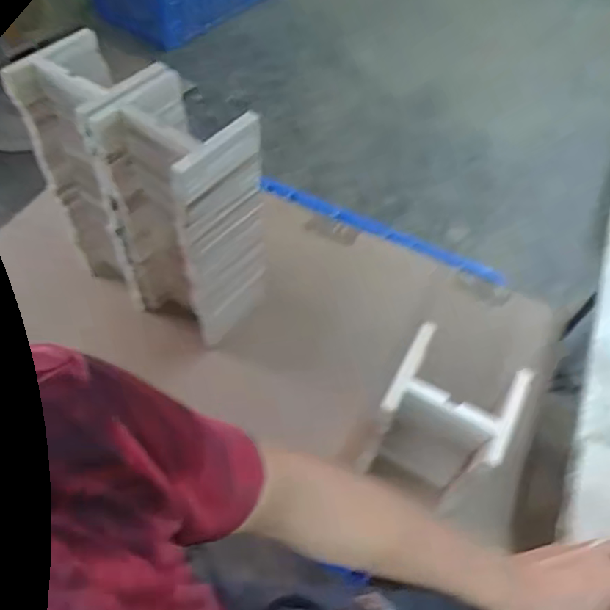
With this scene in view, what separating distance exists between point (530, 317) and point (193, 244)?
667 mm

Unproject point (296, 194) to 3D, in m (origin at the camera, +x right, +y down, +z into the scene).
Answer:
(-0.019, -0.255, 1.260)

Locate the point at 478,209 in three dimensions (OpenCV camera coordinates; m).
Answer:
(0.608, -0.334, 1.917)

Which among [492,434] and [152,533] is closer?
[152,533]

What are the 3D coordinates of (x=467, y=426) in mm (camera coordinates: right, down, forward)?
(211, 157, 710)

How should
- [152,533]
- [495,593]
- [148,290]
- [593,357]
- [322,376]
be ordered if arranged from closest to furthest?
[152,533]
[495,593]
[593,357]
[148,290]
[322,376]

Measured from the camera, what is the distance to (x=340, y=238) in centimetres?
115.0

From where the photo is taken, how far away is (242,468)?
39.2 centimetres

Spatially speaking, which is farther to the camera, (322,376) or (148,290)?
(322,376)

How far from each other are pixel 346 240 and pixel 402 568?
74.8 cm

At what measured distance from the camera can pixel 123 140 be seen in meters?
0.711

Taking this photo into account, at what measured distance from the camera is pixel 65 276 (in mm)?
1053

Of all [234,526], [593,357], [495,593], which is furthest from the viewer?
[593,357]

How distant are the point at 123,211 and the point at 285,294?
0.420 m

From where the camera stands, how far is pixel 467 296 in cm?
109.1

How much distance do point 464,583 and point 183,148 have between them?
1.811ft

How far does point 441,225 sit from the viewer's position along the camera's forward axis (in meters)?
1.891

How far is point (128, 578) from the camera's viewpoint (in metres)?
0.258

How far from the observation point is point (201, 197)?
0.694 meters

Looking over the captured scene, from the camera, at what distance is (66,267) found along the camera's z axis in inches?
41.06

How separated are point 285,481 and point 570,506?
419 millimetres

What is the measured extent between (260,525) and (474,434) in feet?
1.173

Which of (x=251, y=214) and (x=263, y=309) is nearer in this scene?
(x=251, y=214)
